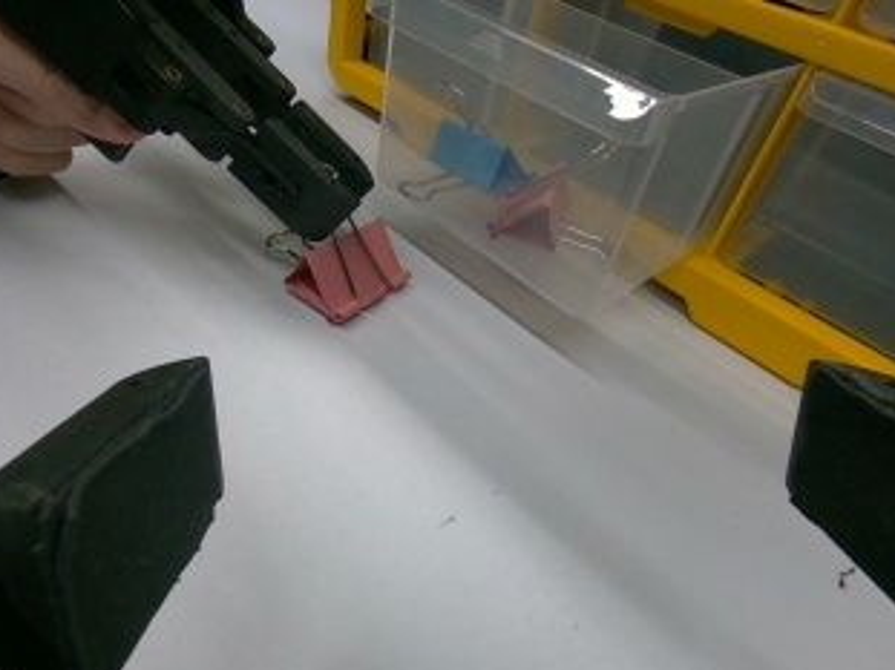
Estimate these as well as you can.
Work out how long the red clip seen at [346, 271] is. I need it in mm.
39 mm.
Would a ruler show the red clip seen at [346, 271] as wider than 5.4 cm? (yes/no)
No.
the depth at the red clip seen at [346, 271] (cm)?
22.8 cm.
